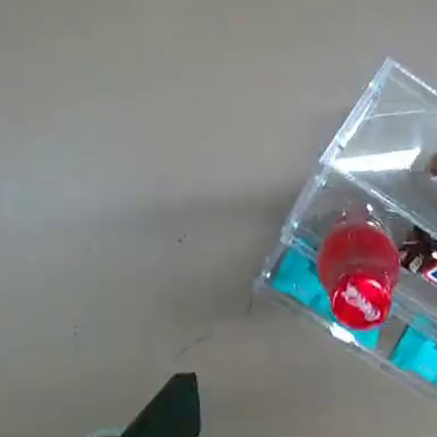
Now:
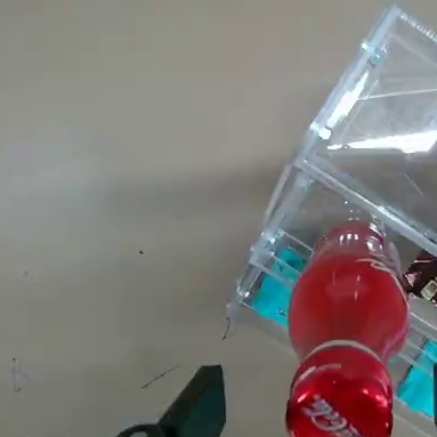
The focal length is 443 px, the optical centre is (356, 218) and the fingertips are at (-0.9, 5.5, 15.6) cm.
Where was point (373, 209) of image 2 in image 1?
[376, 195]
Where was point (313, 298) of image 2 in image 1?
[338, 248]
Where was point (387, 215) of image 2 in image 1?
[385, 200]
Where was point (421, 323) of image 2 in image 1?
[409, 300]
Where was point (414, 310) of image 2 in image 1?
[403, 289]
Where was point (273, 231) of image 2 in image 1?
[297, 217]
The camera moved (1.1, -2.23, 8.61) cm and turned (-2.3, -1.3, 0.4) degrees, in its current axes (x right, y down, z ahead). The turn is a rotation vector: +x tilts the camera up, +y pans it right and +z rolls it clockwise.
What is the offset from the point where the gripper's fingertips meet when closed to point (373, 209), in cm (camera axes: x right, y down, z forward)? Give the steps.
Same point in image 1: (376, 195)
Lens distortion: small
With the camera's turn undone = (376, 195) rotated by (2.3, 1.3, -0.4) degrees = (386, 177)
Parallax in y = 177 - 209 = -32 px
Pixels from centre = 177 - 218 = -41 px
Depth = (focal length * move down - pixels from centre * move ahead) / parallax = (443 * (-2.23) - (-41) * 8.61) / (-32) = (-987.89 - (-353.01)) / (-32) = -634.88 / (-32) = 19.8 cm
Right of the camera = (x - centre x) * depth / focal length = (373 - 356) * 19.8 / 443 = 0.8 cm
Down from the camera = (y - centre y) * depth / focal length = (209 - 218) * 19.8 / 443 = -0.4 cm
Offset = (right, down, depth) - fingertips = (0.8, -0.4, 19.8) - (-0.9, 5.5, 15.6) = (1.7, -5.9, 4.2) cm
Between the fingers? no
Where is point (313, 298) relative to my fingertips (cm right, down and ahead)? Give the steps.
Same point in image 1: (338, 248)
Lens distortion: small
With the camera's turn undone = (338, 248) rotated by (2.3, 1.3, -0.4) degrees = (348, 230)
Parallax in y = 230 - 298 = -68 px
Pixels from centre = 230 - 218 = 12 px
Depth = (focal length * move down - pixels from centre * move ahead) / parallax = (443 * (-2.23) - 12 * 8.61) / (-68) = (-987.89 - 103.32) / (-68) = -1091.21 / (-68) = 16.0 cm
Right of the camera = (x - centre x) * depth / focal length = (313 - 356) * 16.0 / 443 = -1.6 cm
Down from the camera = (y - centre y) * depth / focal length = (298 - 218) * 16.0 / 443 = 2.9 cm
Offset = (right, down, depth) - fingertips = (-1.6, 2.9, 16.0) - (-0.9, 5.5, 15.6) = (-0.7, -2.6, 0.4) cm
Between the fingers? no
